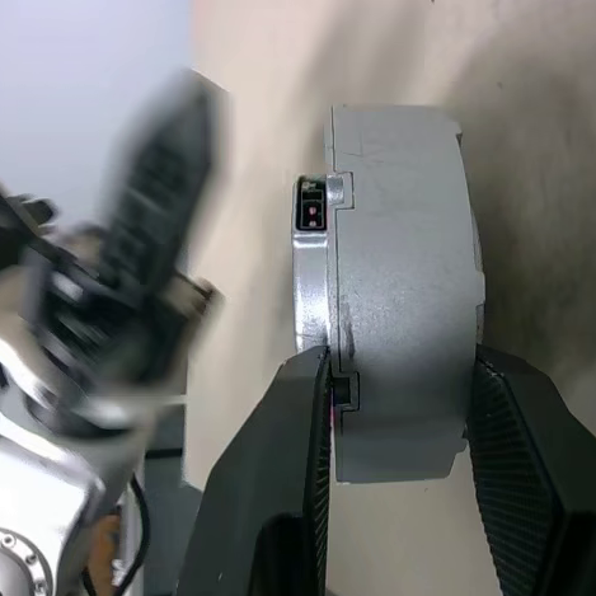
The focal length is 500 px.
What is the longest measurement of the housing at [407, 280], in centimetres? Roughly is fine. ~8 centimetres
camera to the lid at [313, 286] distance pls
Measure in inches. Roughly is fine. ~4 inches
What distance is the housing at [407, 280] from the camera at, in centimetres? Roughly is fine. ~9 centimetres
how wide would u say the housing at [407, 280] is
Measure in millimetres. ~36 millimetres
